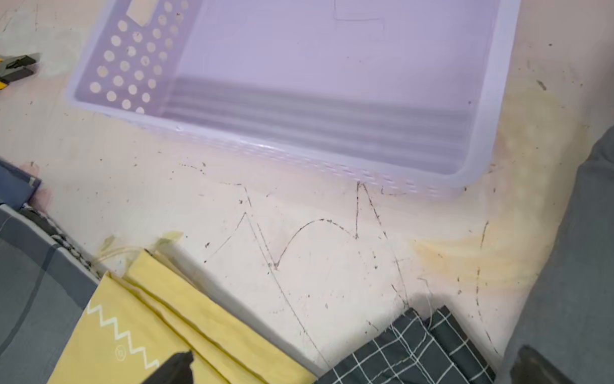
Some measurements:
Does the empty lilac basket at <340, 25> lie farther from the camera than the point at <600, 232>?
Yes
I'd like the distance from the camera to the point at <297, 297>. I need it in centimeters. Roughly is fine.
Measured from the camera, the point at <297, 297> is 28cm away.
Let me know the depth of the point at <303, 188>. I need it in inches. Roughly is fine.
The point at <303, 188> is at a depth of 12in.
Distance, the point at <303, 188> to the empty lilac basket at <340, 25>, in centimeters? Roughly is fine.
The direct distance between the point at <303, 188> and the empty lilac basket at <340, 25> works out to 15cm.
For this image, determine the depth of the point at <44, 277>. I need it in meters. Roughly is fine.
The distance between the lens and the point at <44, 277> is 0.38m.
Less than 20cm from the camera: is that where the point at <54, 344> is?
No
